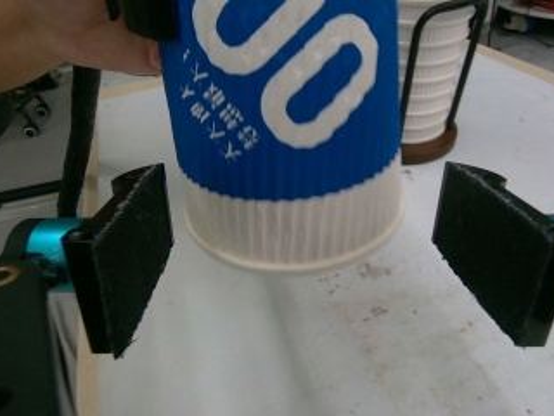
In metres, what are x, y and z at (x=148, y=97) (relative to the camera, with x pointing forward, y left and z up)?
(0.479, 0.165, 0.141)

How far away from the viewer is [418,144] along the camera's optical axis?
1.103 feet

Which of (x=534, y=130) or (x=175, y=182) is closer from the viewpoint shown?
(x=175, y=182)

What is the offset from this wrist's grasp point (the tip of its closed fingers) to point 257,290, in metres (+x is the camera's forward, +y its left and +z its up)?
(0.130, 0.021, -0.047)

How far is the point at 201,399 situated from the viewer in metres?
0.193

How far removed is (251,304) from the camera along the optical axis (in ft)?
0.769

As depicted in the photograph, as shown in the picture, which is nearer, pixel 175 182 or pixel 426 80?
pixel 426 80

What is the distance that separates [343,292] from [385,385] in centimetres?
6.0

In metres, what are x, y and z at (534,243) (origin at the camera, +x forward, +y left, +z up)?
(0.071, -0.049, -0.007)

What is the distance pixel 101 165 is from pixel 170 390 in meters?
0.248

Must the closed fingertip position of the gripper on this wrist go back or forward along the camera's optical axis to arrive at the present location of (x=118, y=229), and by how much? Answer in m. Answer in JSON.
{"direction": "back", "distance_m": 0.034}

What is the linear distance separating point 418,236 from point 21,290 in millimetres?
250

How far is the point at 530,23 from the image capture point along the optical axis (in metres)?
2.552

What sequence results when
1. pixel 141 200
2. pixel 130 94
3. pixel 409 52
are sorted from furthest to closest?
pixel 130 94 > pixel 409 52 > pixel 141 200

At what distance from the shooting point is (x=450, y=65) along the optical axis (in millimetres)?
300

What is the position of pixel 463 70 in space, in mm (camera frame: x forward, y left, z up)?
(317, -157, 116)

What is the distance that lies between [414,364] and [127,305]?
17.0 cm

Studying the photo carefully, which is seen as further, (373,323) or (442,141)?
(442,141)

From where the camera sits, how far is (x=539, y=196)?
0.292 meters

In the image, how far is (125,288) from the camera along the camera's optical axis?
0.081 m

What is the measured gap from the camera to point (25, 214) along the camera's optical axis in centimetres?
129.2

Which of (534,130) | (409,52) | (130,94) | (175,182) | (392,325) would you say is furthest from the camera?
(130,94)

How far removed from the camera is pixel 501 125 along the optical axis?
37.4cm

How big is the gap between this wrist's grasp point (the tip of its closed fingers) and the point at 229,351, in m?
0.129

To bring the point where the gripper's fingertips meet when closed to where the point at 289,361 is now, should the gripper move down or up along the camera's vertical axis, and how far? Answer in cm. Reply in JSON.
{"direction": "down", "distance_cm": 7.7}

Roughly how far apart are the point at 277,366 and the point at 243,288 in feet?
0.188
